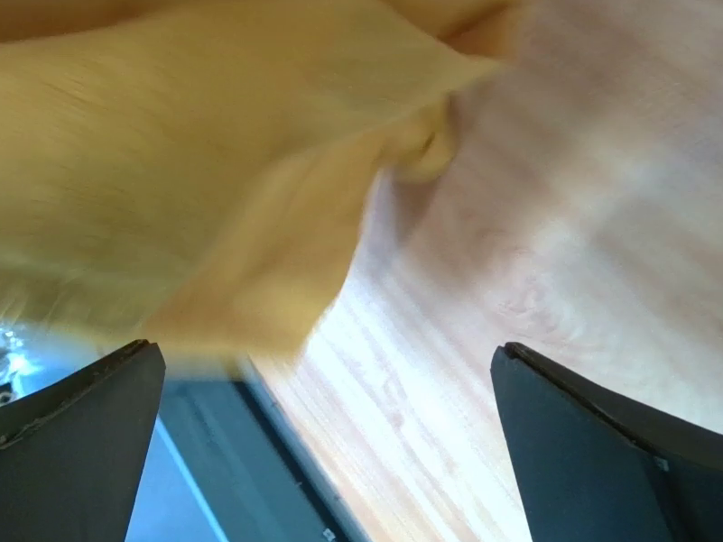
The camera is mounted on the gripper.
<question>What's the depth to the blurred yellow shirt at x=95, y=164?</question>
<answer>~13.1 centimeters</answer>
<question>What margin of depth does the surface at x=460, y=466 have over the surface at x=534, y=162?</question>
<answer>~4.9 centimeters</answer>
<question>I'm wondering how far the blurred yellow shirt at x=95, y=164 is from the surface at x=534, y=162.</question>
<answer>~12.8 centimeters</answer>
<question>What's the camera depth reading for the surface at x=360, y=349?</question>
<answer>~26.4 centimeters</answer>
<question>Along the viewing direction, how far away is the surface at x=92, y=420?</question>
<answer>~10.4 centimeters</answer>
